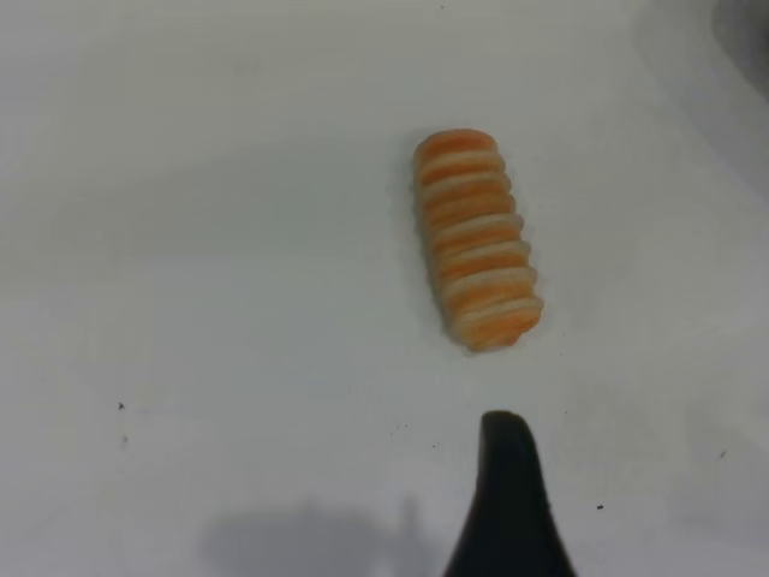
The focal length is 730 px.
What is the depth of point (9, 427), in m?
0.44
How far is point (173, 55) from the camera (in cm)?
52.4
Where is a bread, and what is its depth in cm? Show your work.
Pixel: (477, 238)
Opposite edges: (449, 130), (498, 346)
Apparent size = sqrt((498 - 449)^2 + (346 - 130)^2) = 221 px
Real size: about 14.8 cm
Distance = focal length * real size / apparent size = 730 * 14.8 / 221 = 48.9 cm
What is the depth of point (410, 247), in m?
0.49
